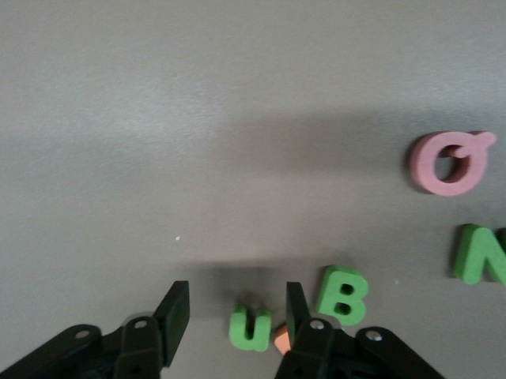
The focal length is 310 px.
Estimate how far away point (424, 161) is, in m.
0.150
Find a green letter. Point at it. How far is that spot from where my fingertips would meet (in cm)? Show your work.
Where the fingertips would meet: at (236, 308), depth ≈ 16.4 cm
Green letter: at (345, 287), depth ≈ 17.2 cm
Forward = object depth - fingertip depth = 17.2 - 16.4 = 0.8 cm
Right of the fingertips ≈ 6.1 cm
Down from the fingertips ≈ -0.9 cm
Distance = √(forward² + right² + down²) = √(0.8² + 6.1² + (-0.9)²) = 6.2 cm
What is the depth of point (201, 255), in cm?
17.7
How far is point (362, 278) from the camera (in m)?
0.165
